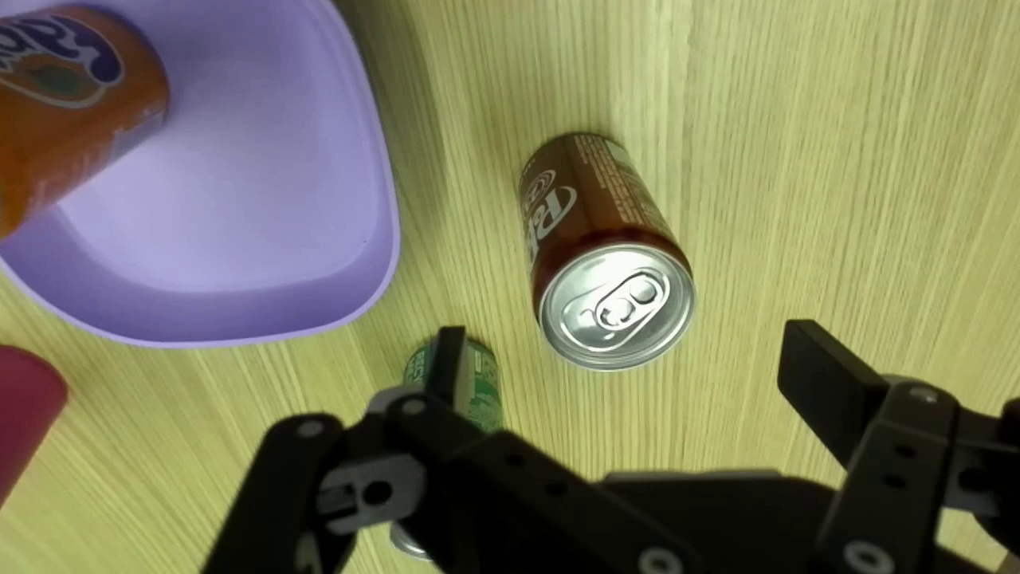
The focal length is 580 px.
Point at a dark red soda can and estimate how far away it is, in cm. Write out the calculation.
Location: (585, 190)
Edges: (531, 289), (662, 215)
Span in the image = √((662 - 531)² + (289 - 215)²) = 150 px
Physical span ≈ 5.4 cm
Depth = focal length × physical span / span in the image = 580 × 5.4 / 150 = 20.9 cm
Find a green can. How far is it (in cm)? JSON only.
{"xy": [487, 393], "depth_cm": 30.3}
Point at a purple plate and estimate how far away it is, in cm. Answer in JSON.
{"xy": [255, 184], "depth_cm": 27.6}
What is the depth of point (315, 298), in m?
0.302
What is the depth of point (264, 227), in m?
0.289
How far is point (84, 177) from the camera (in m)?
0.204
